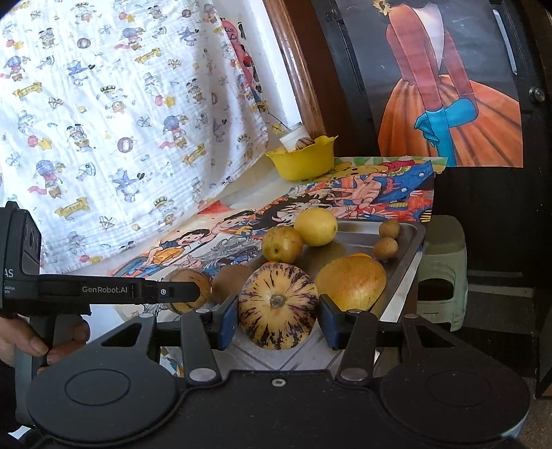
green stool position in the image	(x=442, y=273)
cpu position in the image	no cpu in this image
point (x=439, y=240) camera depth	72.2 centimeters
